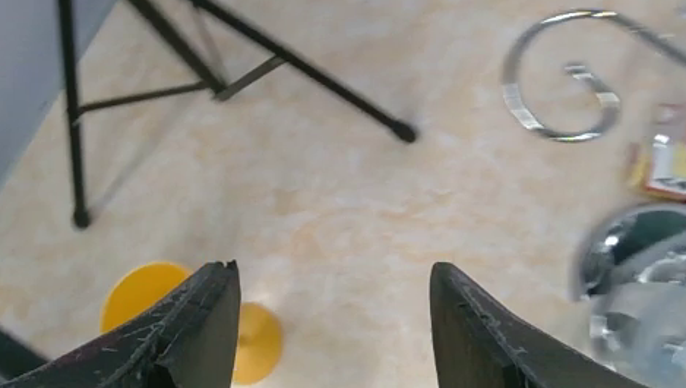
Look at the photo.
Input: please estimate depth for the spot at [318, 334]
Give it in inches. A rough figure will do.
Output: 23
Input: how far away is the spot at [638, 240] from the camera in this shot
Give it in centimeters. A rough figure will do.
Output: 51
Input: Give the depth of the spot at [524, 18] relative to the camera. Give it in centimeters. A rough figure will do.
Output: 62
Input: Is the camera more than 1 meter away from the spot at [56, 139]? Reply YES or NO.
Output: NO
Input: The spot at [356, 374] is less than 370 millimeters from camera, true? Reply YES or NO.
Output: NO
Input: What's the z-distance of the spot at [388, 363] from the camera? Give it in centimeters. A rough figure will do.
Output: 55
